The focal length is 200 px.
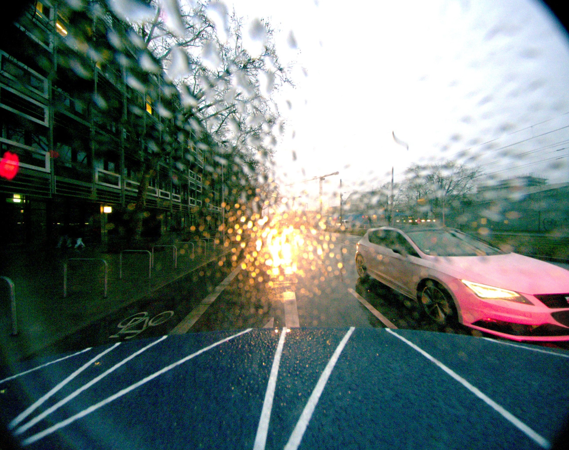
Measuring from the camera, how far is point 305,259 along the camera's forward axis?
9531 millimetres

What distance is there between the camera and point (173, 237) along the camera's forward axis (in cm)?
2509

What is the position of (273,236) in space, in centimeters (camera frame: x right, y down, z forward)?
(-126, 104, 2149)

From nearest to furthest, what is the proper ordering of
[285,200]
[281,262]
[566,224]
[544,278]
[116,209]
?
[544,278], [281,262], [116,209], [566,224], [285,200]

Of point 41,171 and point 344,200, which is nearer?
point 41,171

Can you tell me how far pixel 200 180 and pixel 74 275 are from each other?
1250 inches

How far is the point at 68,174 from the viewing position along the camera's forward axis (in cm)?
1296

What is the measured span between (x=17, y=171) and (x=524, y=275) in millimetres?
17964

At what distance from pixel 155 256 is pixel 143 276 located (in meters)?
4.59

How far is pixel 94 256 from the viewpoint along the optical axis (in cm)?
1025

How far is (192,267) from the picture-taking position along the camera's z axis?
27.3 feet

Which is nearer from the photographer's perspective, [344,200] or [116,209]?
[116,209]

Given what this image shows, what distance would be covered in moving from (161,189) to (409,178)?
6070cm

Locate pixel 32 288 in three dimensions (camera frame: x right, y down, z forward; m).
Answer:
(-6.86, 1.65, 5.41)

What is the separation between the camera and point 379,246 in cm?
472

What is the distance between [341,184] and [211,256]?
105ft

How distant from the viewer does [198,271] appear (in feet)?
25.4

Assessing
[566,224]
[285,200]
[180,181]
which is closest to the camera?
[180,181]

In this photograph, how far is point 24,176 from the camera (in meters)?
9.92

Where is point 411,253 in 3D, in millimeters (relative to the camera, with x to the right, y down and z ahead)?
(3338, 703, 5285)

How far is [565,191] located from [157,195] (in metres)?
54.7

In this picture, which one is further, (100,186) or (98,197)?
(100,186)

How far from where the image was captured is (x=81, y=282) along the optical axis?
593cm
